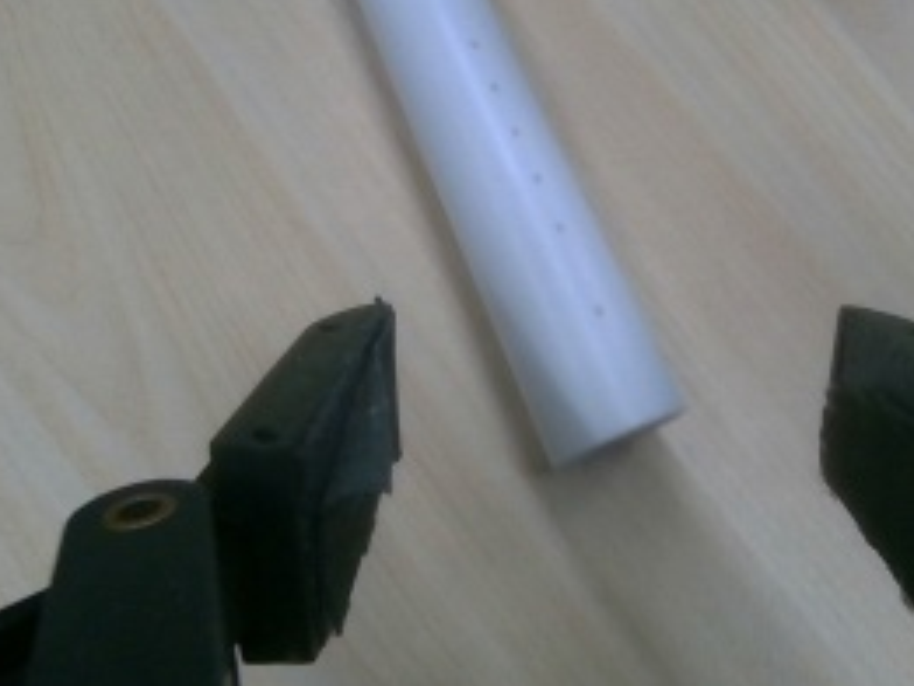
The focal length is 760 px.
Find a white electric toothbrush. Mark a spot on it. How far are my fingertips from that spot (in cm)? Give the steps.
Where the fingertips would meet: pixel (601, 348), depth ≈ 11.2 cm
White electric toothbrush: pixel (586, 362), depth ≈ 13.1 cm
Forward = object depth − fingertip depth = 13.1 − 11.2 = 1.9 cm
Right of the fingertips ≈ -0.1 cm
Down from the fingertips ≈ 0.3 cm
Straight-line distance = √(forward² + right² + down²) = √(1.9² + (-0.1)² + 0.3²) = 1.9 cm
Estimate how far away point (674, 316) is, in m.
0.16
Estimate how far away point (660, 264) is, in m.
0.16
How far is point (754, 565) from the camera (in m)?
0.14
